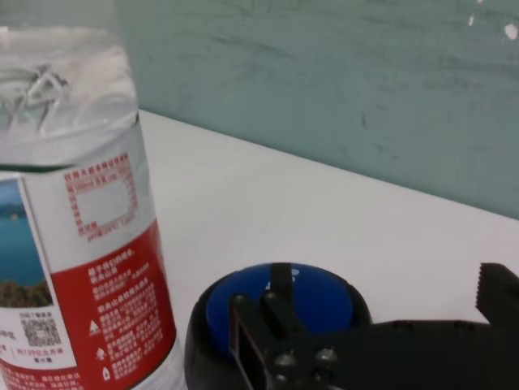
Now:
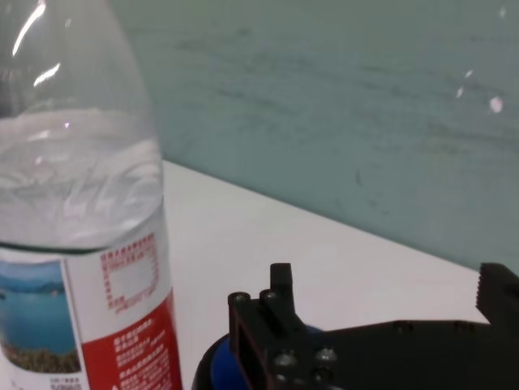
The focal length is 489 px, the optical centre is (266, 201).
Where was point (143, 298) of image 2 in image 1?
[118, 226]
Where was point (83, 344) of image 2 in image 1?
[52, 275]
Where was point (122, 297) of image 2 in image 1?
[94, 223]
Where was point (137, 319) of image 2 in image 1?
[114, 249]
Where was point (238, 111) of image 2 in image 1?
[236, 59]
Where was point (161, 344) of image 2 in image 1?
[145, 278]
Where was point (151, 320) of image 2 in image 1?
[131, 251]
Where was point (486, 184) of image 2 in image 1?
[499, 120]
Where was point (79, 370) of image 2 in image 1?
[50, 303]
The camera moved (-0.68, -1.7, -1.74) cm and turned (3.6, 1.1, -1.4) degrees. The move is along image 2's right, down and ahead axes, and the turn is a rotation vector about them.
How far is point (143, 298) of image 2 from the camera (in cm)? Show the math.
Same point in image 1: (118, 226)
Lens distortion: small
Corrected for the turn = (118, 226) rotated by (-3.6, -1.1, 1.4) degrees = (106, 253)
Parallax in y = 253 - 298 = -45 px
Pixels from centre = 253 - 201 = 52 px
Depth = (focal length * move down - pixels from centre * move ahead) / parallax = (489 * (-1.7) - 52 * (-1.74)) / (-45) = (-831.3 - (-90.48)) / (-45) = -740.82 / (-45) = 16.5 cm
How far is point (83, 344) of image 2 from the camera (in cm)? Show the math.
Same point in image 1: (52, 275)
Lens distortion: small
Corrected for the turn = (52, 275) rotated by (-3.6, -1.1, 1.4) degrees = (36, 302)
Parallax in x = 36 - 83 = -47 px
Pixels from centre = 36 - 266 = -230 px
Depth = (focal length * move right - pixels from centre * move ahead) / parallax = (489 * (-0.68) - (-230) * (-1.74)) / (-47) = (-332.52 - 400.2) / (-47) = -732.72 / (-47) = 15.6 cm
